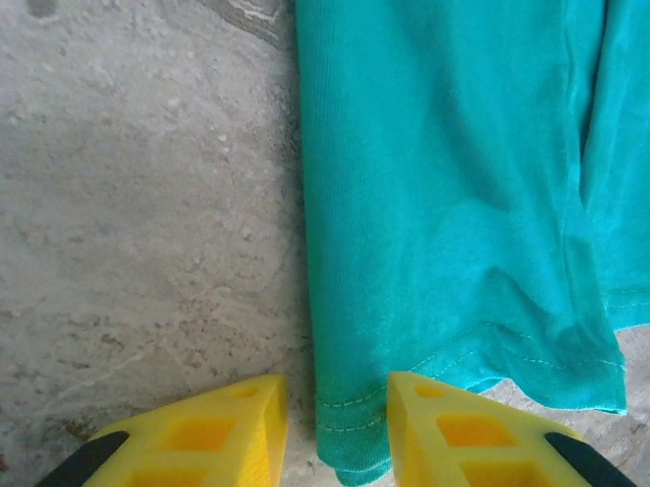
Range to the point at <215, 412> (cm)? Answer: 7 cm
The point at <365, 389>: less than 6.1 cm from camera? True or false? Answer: False
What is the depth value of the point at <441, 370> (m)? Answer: 0.11 m
